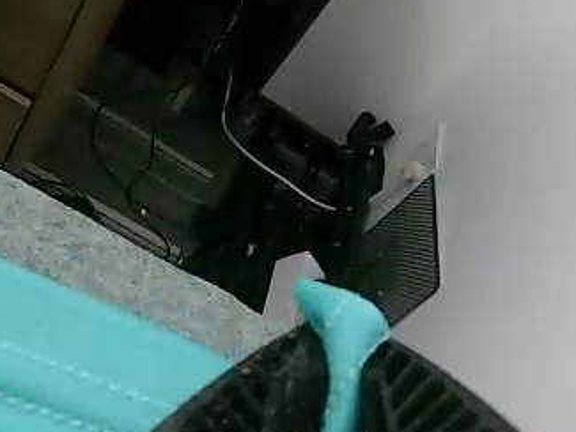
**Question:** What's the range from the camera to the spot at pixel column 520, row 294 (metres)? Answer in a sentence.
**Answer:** The distance between the lens and the spot at pixel column 520, row 294 is 0.99 m.

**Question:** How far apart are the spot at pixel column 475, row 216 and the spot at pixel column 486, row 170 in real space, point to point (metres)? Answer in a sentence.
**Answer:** The distance of the spot at pixel column 475, row 216 from the spot at pixel column 486, row 170 is about 0.09 m.

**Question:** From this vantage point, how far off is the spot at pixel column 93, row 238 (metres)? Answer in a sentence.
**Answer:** The z-distance from the camera to the spot at pixel column 93, row 238 is 0.42 m.

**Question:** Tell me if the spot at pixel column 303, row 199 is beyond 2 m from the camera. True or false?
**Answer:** false

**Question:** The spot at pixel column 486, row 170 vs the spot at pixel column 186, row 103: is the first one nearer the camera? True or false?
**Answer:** true

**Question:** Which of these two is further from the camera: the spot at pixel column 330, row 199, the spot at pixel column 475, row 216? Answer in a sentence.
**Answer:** Ranking the spot at pixel column 330, row 199 and the spot at pixel column 475, row 216 by depth, the farther comes out as the spot at pixel column 330, row 199.

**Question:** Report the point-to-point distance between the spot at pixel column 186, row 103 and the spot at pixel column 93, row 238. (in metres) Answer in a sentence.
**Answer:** The spot at pixel column 186, row 103 and the spot at pixel column 93, row 238 are 1.47 m apart.

